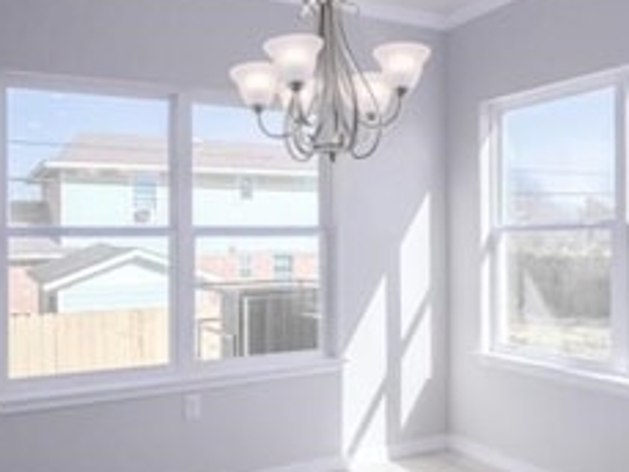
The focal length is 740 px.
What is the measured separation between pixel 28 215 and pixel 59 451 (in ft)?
3.76

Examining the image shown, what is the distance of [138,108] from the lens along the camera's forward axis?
388 cm

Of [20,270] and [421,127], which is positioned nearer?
[20,270]

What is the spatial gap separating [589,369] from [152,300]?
7.66ft

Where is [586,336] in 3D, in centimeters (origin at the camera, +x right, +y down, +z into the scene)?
(145, 56, 406)

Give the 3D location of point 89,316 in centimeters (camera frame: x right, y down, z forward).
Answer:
(-114, 42, 366)

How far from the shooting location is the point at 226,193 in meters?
4.11

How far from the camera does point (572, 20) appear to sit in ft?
13.3

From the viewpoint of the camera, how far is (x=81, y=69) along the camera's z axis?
3639 millimetres

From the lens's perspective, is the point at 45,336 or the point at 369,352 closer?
the point at 45,336

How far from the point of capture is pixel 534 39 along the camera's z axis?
427 cm

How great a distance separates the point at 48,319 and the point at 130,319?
1.38 ft

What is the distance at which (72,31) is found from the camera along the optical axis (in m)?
3.63

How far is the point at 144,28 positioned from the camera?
151 inches

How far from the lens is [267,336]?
424cm

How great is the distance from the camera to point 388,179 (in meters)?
4.62

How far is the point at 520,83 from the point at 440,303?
139cm

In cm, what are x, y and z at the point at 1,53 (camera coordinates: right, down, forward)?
(-144, -82, 344)

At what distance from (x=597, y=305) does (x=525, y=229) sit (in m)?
0.63

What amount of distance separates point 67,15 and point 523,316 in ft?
9.73
